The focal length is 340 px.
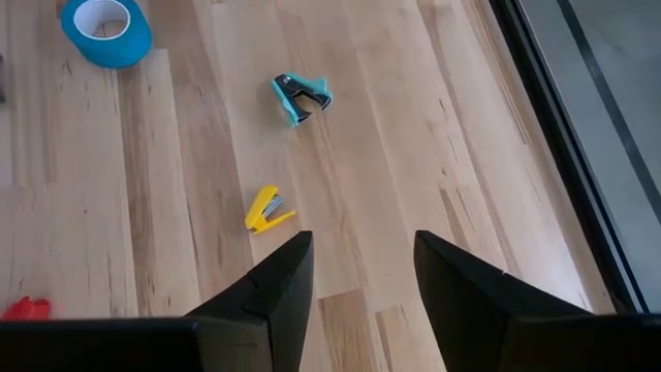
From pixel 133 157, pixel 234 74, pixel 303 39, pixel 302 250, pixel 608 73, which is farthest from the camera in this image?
pixel 608 73

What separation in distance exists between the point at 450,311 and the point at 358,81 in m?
0.290

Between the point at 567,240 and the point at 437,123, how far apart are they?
0.173 meters

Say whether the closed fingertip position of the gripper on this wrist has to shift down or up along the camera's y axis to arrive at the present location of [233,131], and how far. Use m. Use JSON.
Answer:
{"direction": "up", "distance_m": 0.068}

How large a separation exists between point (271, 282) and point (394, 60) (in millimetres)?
328

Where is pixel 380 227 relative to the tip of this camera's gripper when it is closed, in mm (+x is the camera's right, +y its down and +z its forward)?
(28, 18, 190)

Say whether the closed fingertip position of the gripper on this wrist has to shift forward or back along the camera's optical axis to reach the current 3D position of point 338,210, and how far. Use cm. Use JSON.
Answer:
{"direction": "forward", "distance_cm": 18.7}

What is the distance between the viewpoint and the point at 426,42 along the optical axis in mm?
365

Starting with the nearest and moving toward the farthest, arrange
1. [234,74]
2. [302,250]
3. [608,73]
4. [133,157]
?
[302,250] < [133,157] < [234,74] < [608,73]

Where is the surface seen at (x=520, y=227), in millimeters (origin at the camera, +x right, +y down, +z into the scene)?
(178, 40, 323)

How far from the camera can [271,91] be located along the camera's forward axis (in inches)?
12.46

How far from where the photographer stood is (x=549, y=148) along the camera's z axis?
13.98 inches

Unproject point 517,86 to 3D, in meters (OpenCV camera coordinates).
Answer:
(0.202, -0.112, 0.371)

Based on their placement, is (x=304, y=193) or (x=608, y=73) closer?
(x=304, y=193)

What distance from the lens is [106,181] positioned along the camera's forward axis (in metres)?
0.268

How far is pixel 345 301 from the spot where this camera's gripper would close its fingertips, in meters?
0.184

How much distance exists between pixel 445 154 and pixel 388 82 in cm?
9.3

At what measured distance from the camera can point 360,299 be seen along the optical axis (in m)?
0.279

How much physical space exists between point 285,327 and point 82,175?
27.9 cm

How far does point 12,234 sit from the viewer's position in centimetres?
24.7

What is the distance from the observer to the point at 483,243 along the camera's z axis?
1.024 feet

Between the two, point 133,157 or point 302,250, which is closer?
point 302,250

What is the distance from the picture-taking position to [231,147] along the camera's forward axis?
11.61 inches

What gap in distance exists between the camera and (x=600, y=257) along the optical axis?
0.323m

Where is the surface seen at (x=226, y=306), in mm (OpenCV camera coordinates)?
(-20, 22, 61)

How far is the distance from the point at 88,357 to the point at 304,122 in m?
0.289
